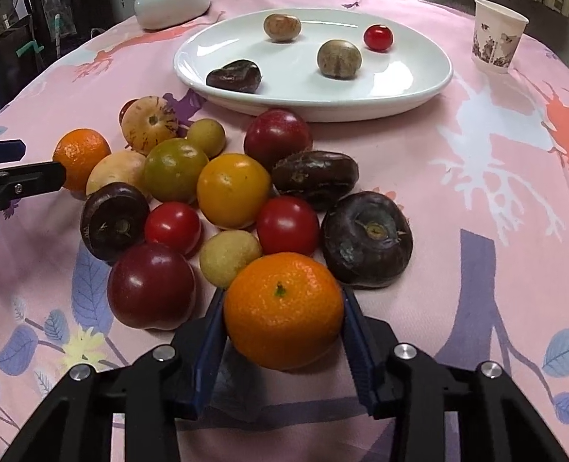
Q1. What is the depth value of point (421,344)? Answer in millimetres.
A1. 118

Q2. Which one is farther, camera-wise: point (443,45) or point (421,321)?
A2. point (443,45)

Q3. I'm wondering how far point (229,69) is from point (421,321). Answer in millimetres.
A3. 213

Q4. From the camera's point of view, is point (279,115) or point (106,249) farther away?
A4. point (279,115)

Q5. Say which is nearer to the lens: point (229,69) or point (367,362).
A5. point (367,362)

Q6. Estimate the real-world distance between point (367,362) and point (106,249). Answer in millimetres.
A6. 132

